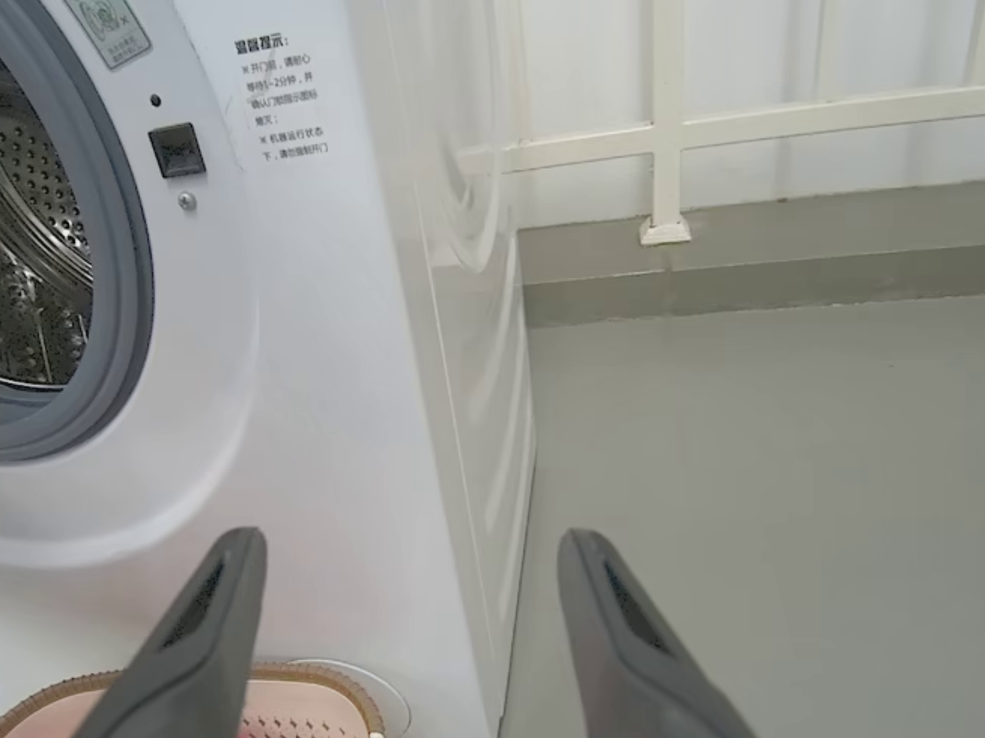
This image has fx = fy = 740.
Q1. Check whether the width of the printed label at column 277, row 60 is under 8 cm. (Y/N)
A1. Y

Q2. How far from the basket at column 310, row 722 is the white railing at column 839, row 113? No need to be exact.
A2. 108 cm

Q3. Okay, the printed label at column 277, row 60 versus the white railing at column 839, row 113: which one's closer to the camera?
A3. the printed label

